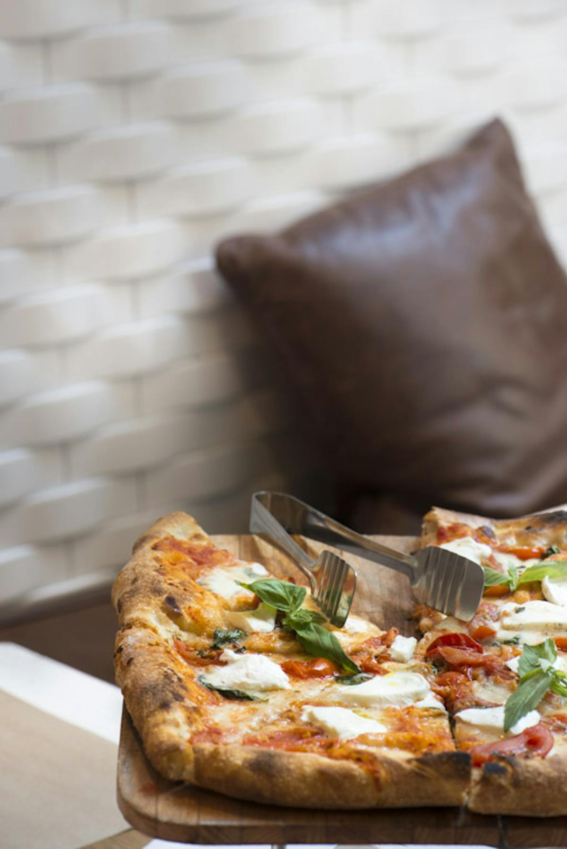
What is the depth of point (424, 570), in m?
1.612
